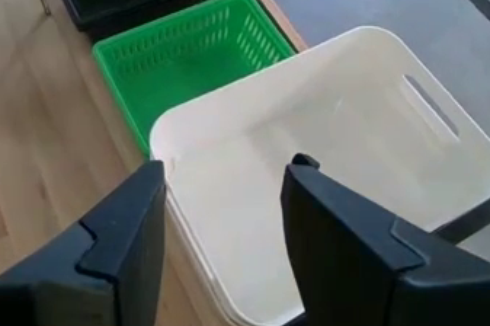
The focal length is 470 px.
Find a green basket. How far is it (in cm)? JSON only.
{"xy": [204, 47], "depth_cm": 46.3}
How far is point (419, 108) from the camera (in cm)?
33.9
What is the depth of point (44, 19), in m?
0.548
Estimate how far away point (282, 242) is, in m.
0.404
